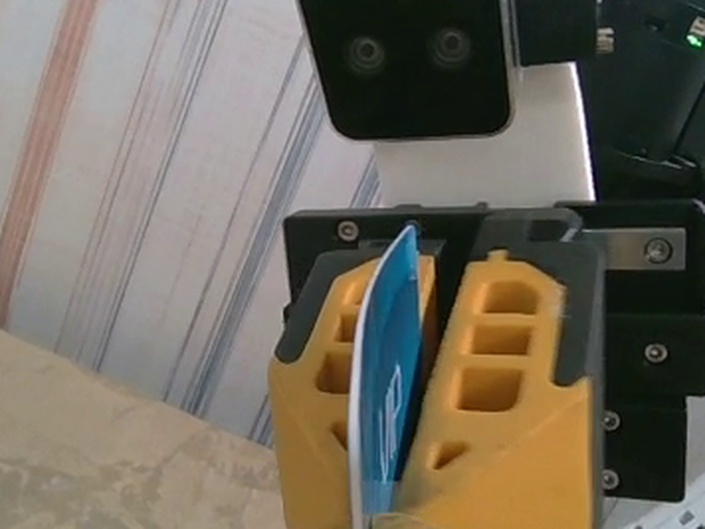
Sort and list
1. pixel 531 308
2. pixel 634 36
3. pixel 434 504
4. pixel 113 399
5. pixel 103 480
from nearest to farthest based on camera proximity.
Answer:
pixel 434 504 → pixel 531 308 → pixel 634 36 → pixel 103 480 → pixel 113 399

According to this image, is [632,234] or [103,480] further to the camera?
[103,480]

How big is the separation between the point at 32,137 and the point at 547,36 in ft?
2.18

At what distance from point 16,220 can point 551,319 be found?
0.71m

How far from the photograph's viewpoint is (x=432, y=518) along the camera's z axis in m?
0.11

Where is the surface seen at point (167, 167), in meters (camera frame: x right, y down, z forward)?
(-0.172, -0.090, 0.717)

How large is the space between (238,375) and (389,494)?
2.196 ft

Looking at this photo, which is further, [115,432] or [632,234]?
[115,432]

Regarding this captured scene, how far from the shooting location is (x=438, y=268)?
0.17m

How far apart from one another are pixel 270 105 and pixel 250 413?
0.991ft

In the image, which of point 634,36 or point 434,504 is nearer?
point 434,504

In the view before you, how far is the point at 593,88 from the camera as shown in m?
0.23

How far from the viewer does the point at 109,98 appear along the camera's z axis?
706 millimetres

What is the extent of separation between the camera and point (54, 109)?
2.343 feet

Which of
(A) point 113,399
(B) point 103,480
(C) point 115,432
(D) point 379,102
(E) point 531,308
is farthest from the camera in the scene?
(A) point 113,399

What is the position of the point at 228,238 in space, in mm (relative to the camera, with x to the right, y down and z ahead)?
(-116, -24, 728)

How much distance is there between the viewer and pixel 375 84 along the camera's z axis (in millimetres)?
169

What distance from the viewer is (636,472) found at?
17.7cm

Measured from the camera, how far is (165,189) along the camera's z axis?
0.72 m

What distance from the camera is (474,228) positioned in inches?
6.86

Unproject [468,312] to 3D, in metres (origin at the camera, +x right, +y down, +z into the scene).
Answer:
(0.021, 0.009, 0.143)

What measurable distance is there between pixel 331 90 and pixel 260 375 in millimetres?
614

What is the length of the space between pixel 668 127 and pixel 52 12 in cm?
61.3
